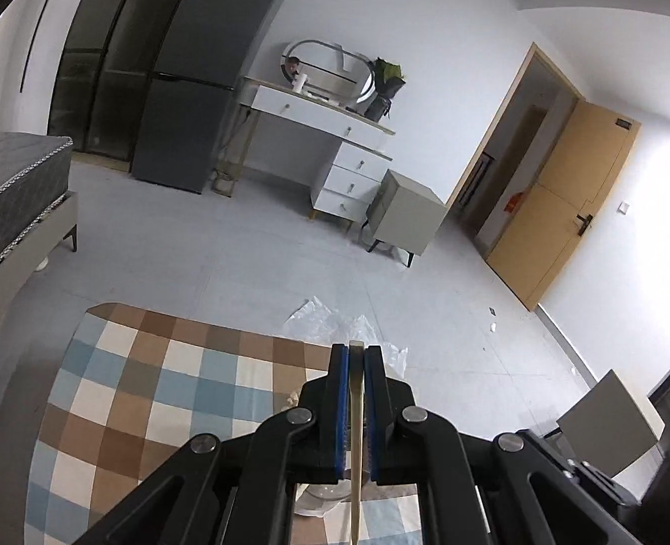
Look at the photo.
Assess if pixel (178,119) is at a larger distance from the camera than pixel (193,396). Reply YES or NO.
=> YES
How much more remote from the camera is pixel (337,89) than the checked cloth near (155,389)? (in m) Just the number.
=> 1.43
